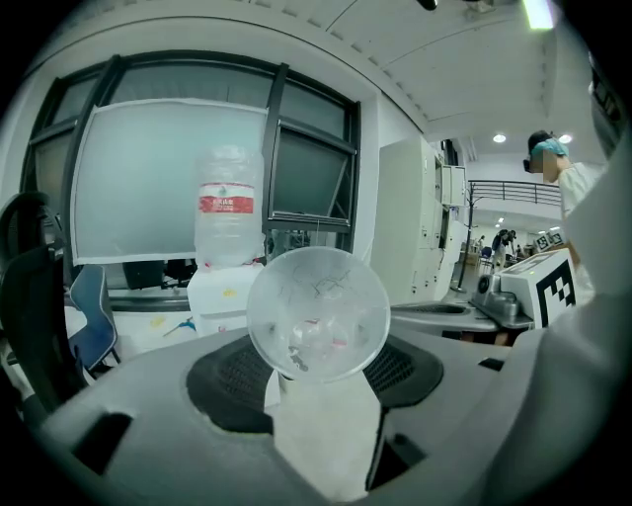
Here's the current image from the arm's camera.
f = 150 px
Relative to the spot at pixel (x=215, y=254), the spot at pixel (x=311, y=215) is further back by 0.82 m.
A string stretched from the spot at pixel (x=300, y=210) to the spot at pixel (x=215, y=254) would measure 1.07 m.
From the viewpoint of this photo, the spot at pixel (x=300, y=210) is 1.43 m away.
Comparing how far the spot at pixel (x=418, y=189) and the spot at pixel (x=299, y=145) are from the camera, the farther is the spot at pixel (x=299, y=145).
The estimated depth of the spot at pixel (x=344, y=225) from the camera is 1.49 m.
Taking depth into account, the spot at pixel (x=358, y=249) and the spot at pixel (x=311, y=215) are 0.59 m apart.
